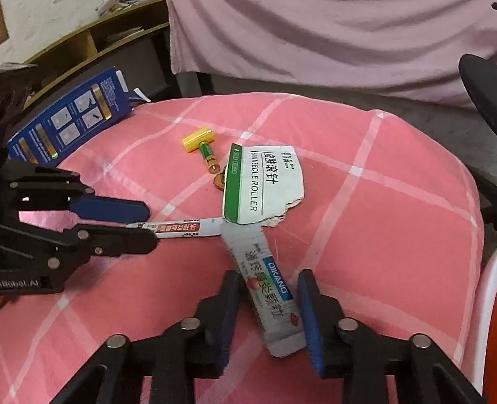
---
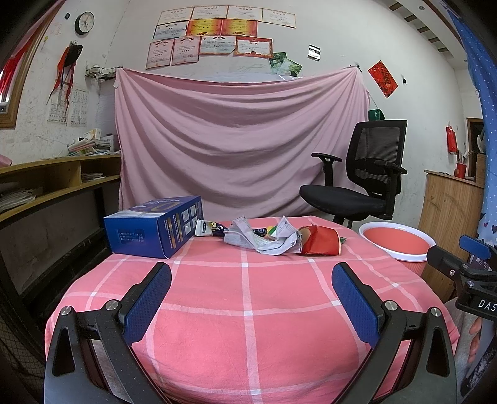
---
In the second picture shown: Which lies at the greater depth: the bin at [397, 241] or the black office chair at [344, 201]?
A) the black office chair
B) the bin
A
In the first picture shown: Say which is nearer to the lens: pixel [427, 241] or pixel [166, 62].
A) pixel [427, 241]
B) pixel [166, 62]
A
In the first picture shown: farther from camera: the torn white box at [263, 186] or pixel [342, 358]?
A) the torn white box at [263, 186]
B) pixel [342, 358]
A
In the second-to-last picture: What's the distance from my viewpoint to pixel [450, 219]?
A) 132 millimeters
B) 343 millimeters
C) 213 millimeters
A
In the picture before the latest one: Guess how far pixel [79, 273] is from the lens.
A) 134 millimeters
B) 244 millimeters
A
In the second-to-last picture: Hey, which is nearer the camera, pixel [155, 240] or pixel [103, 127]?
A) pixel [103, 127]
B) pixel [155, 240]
B
